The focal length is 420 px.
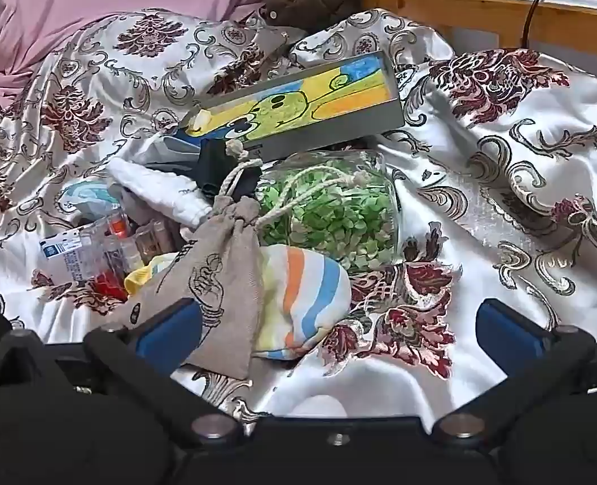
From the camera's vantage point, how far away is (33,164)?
0.533 metres

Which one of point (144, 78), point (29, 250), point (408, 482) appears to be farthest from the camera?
point (144, 78)

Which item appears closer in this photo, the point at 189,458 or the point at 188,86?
the point at 189,458

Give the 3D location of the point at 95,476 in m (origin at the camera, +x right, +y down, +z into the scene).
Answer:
(-0.029, 0.033, 0.048)

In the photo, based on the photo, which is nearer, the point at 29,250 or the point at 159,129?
the point at 29,250

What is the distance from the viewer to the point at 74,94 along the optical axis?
676 millimetres

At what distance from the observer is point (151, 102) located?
70.6cm

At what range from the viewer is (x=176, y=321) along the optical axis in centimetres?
11.0

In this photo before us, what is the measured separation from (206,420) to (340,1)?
0.978 metres

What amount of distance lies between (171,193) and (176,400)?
203 mm

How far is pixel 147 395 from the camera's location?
0.226 feet

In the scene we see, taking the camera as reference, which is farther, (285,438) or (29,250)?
(29,250)

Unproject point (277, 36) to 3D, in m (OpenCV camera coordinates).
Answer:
(-0.051, -0.424, 0.799)

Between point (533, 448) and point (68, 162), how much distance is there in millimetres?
687

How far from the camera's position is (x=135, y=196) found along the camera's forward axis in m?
0.271

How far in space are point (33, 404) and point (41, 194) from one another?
50.6cm

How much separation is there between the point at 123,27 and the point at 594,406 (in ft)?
3.299

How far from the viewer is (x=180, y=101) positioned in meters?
0.717

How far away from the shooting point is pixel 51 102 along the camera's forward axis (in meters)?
0.656

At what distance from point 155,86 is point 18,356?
72.0 cm

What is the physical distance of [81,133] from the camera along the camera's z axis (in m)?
0.646

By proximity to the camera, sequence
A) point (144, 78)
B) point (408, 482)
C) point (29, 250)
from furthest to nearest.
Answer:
1. point (144, 78)
2. point (29, 250)
3. point (408, 482)

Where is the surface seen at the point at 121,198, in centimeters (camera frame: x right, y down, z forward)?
(-12.5, -2.9, 27.7)
